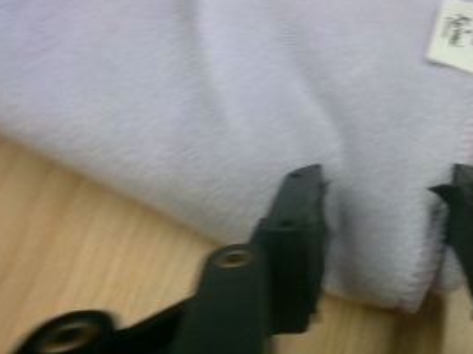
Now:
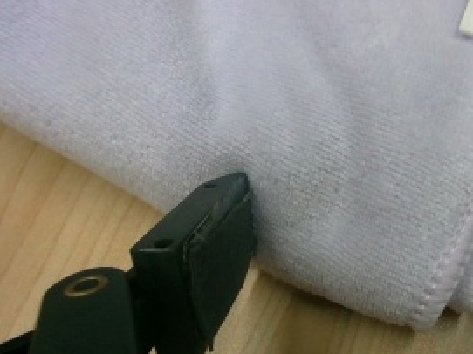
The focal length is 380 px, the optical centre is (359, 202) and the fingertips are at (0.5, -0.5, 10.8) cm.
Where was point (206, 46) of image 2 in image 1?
[212, 75]
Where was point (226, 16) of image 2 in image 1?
[226, 50]
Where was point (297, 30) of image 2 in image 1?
[291, 65]
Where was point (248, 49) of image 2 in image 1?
[249, 79]
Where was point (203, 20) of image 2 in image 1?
[207, 53]
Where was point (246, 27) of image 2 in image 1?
[245, 60]
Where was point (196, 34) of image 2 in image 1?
[202, 65]
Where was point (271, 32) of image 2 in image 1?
[267, 65]
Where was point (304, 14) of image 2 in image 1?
[296, 52]
